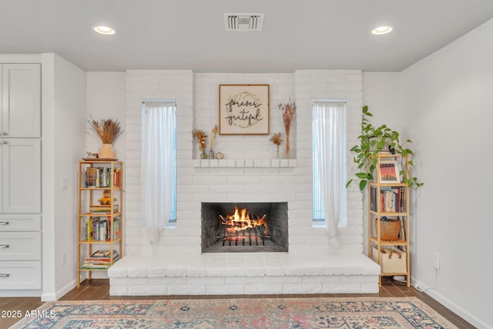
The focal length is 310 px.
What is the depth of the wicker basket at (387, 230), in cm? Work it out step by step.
Edges: (375, 229), (400, 229)
Real size ≈ 26.9 cm
Size in pixels = 400 - 375 = 25 px
Distance from the camera = focal length · real size / size in pixels = 310 · 26.9 / 25 = 333.6 cm
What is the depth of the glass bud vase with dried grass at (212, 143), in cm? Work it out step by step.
Edges: (214, 125), (211, 159)
Real size ≈ 40.4 cm
Size in pixels = √((214 - 211)² + (159 - 125)²) = 34 px
Distance from the camera = focal length · real size / size in pixels = 310 · 40.4 / 34 = 368.4 cm
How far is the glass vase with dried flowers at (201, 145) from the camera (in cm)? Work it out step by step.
Edges: (197, 129), (206, 158)
Real size ≈ 36.3 cm
Size in pixels = √((206 - 197)² + (158 - 129)²) = 30 px
Distance from the camera = focal length · real size / size in pixels = 310 · 36.3 / 30 = 375.1 cm
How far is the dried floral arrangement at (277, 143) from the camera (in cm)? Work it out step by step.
Edges: (273, 133), (279, 157)
Real size ≈ 28.8 cm
Size in pixels = √((279 - 273)² + (157 - 133)²) = 25 px
Distance from the camera = focal length · real size / size in pixels = 310 · 28.8 / 25 = 357.1 cm
